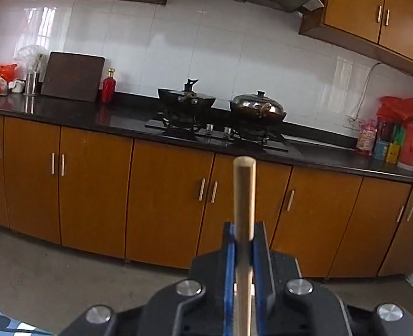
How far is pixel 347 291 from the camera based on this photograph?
60.55 inches

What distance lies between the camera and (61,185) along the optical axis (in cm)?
136.4

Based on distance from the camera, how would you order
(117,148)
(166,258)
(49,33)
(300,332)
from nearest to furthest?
1. (300,332)
2. (117,148)
3. (166,258)
4. (49,33)

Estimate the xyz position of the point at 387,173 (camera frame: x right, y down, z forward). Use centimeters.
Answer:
(99.4, 3.6, 139.9)

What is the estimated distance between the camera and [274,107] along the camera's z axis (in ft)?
4.864

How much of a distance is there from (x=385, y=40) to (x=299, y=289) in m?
1.816

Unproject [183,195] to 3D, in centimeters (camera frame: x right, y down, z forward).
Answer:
(-11.1, 13.0, 139.0)

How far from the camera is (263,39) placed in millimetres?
1716

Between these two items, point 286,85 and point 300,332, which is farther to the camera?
point 286,85

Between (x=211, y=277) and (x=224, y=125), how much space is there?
5.002ft

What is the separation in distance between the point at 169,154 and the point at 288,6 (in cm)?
116.1

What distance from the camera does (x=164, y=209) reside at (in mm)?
1412

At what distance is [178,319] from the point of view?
6.7 cm

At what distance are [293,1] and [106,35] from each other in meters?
1.189

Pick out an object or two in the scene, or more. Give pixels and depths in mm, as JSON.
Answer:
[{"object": "wooden chopstick", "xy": [244, 229], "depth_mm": 102}]

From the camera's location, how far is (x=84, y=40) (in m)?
1.695

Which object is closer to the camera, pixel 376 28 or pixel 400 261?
pixel 376 28

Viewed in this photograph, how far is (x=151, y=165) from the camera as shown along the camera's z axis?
1.342 meters
